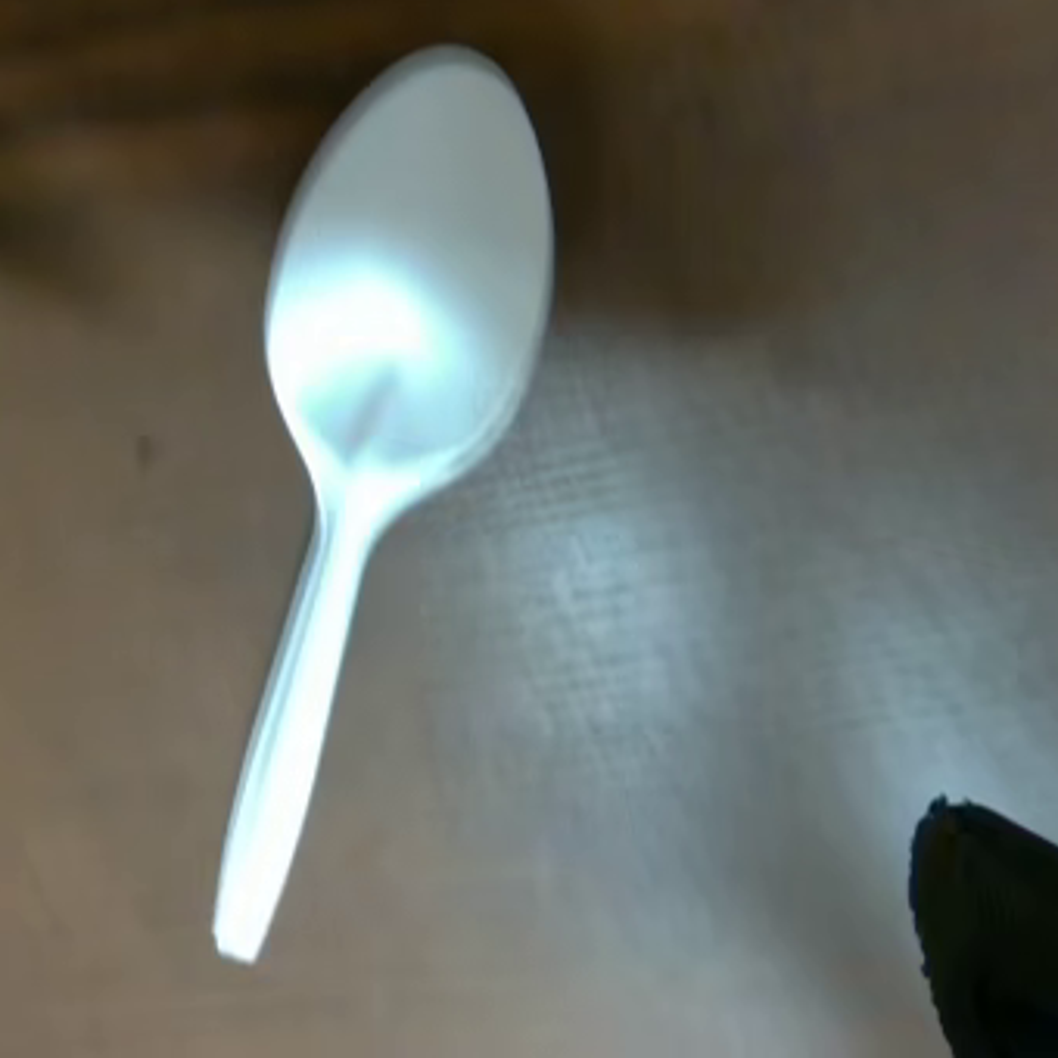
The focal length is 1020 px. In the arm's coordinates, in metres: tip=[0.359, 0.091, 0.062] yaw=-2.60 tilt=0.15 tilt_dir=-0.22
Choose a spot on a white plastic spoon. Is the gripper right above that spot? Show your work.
White plastic spoon: at (409, 290)
Spot straight below the gripper: (473, 554)
Gap right in the image ~ -0.010 m
Gap up in the image ~ 0.042 m
Image right, in the arm's axes = (cos(yaw), sin(yaw)) = (cos(-2.60), sin(-2.60)) = (-0.857, -0.516)
Image up, in the arm's axes = (-sin(yaw), cos(yaw)) = (0.516, -0.857)
Move = gap right * image right + gap up * image up = -0.010 * (-0.857, -0.516) + 0.042 * (0.516, -0.857) = (0.030, -0.031) m
Goal = tip + move = (0.359, 0.091) + (0.030, -0.031) = (0.389, 0.060) m
Distance to move = sqrt(0.030**2 + (-0.031)**2) = 0.043 m
Lined up (within 0.02 m)? 0.043 >= 0.02, so no
